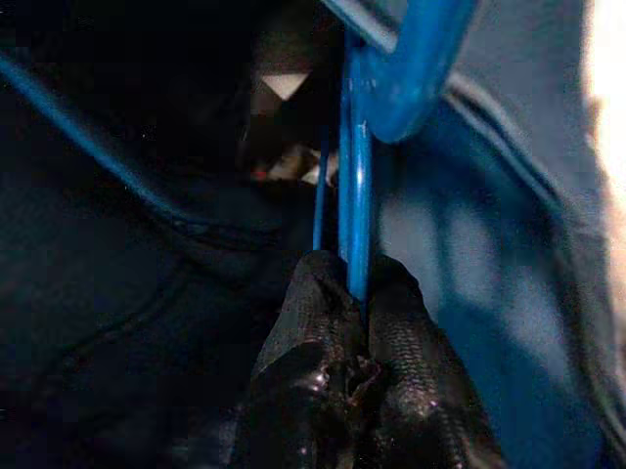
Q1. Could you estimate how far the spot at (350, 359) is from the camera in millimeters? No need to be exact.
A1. It's roughly 62 mm from the lens.

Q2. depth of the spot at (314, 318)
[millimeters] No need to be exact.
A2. About 66 mm.

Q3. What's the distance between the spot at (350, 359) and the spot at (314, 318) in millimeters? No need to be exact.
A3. About 9 mm, straight-line.

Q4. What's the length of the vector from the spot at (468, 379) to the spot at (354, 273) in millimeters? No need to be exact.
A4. Best guess: 27 mm.

